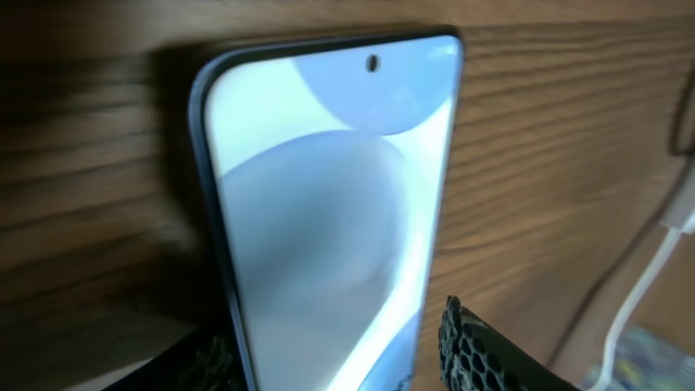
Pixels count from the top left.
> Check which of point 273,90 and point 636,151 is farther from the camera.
point 636,151
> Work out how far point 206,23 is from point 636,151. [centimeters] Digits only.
30.4
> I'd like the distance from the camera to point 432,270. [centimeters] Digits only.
14.8
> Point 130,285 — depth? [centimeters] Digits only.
7.4
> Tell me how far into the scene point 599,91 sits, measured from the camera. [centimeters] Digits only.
17.4
